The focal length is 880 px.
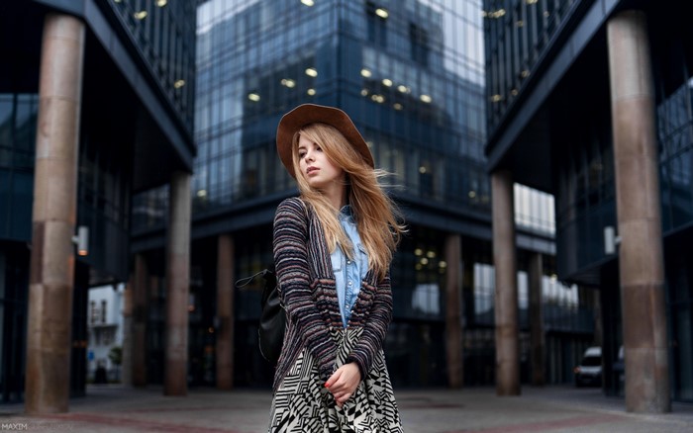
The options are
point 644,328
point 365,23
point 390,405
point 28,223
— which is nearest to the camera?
point 390,405

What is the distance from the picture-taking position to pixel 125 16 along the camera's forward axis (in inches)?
975

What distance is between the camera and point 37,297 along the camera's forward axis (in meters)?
18.8

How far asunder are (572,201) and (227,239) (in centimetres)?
1899

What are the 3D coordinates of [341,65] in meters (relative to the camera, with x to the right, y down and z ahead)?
(-0.24, -6.71, 39.00)

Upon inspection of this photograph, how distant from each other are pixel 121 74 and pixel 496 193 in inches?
625

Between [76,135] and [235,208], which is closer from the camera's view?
[76,135]

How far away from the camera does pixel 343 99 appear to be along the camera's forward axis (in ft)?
127

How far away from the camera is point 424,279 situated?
45.0 m

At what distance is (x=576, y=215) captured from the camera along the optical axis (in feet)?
96.0

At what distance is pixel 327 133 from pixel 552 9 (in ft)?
78.1

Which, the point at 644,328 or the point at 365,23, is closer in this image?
the point at 644,328

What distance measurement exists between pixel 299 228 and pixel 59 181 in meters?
17.4

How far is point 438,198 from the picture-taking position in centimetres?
4356

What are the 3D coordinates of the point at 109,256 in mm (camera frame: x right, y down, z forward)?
(-7827, 1324, 28984)

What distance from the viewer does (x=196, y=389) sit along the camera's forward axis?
4325cm

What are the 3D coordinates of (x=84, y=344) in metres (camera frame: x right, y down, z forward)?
(-9.36, 4.58, 31.38)

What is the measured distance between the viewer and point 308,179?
3.33 meters

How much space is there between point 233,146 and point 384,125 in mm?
7928

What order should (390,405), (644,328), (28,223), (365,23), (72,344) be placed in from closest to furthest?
(390,405), (644,328), (28,223), (72,344), (365,23)

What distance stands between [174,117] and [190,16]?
7.43 metres

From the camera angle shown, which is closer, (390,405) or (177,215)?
(390,405)

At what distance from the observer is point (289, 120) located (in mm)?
3387
